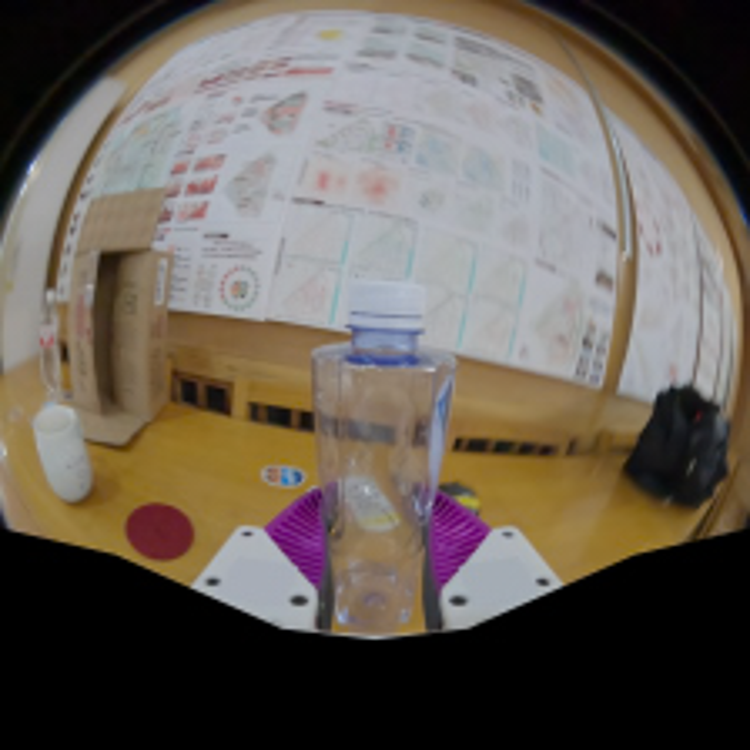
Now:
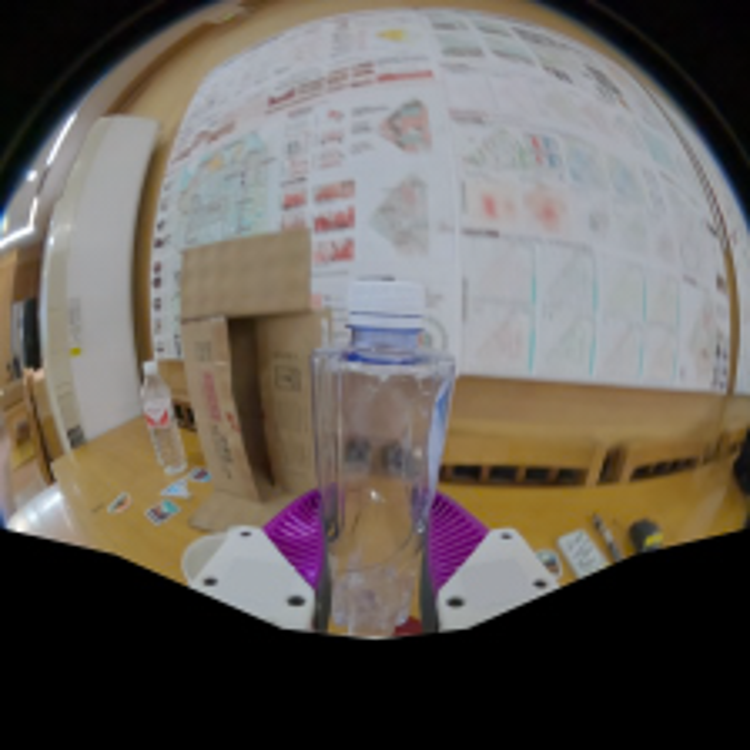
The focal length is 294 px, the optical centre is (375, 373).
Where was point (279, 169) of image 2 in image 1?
[180, 141]
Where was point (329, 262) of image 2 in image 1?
[187, 220]
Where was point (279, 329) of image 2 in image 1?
[131, 264]
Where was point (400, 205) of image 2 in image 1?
[250, 176]
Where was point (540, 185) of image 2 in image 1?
[378, 166]
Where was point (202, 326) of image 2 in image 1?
[85, 258]
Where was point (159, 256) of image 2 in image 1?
[80, 206]
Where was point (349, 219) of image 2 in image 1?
[211, 185]
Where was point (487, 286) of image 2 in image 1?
[301, 245]
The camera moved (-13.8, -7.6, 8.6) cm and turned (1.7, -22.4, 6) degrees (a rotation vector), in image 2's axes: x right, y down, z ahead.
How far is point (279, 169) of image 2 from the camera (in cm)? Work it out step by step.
In image 1: (180, 141)
Lens distortion: too large to triangulate
Estimated depth ≈ 48.2 cm
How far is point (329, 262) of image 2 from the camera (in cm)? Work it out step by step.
In image 1: (187, 220)
Lens distortion: too large to triangulate
Estimated depth ≈ 49.5 cm
